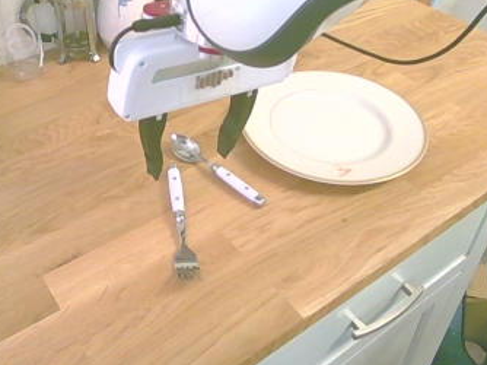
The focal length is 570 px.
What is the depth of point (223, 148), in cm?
64.8
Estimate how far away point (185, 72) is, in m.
0.532
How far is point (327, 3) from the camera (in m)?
0.329
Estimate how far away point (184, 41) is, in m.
0.510
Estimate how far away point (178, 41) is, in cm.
50.8
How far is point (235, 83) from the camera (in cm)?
57.2
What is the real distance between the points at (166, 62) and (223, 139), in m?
0.166
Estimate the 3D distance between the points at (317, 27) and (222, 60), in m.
0.209
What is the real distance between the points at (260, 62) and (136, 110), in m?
0.178
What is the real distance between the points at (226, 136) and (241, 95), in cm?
6.0
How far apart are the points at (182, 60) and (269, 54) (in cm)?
16.4
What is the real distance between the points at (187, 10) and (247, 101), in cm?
15.5
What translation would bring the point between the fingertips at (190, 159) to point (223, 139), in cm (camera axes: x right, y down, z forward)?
3.8, -2.2, 0.6
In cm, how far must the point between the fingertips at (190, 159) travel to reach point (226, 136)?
4.8
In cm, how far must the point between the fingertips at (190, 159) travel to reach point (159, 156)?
5.7
